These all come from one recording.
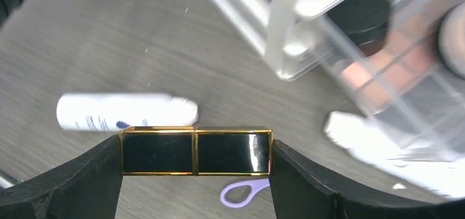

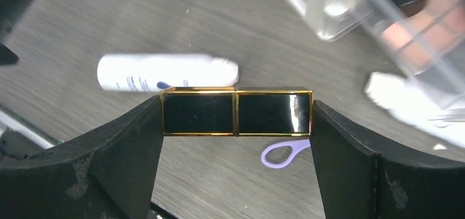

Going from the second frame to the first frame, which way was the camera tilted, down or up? up
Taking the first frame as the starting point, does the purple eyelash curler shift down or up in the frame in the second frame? up
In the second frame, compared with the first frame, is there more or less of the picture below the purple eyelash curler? more
